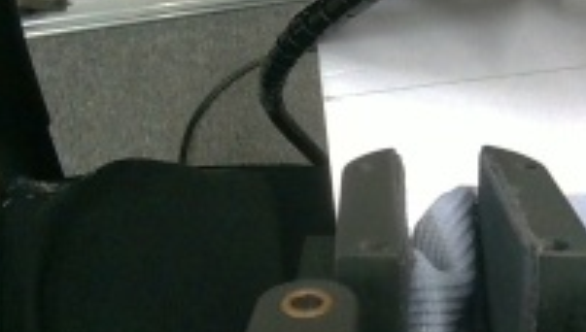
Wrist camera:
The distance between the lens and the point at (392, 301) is 77 millimeters.
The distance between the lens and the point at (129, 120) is 1102 millimeters.
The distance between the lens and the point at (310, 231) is 271 millimeters.
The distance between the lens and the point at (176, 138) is 1067 millimeters.
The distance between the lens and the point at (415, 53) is 204 millimeters.
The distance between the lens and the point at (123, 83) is 1152 millimeters.
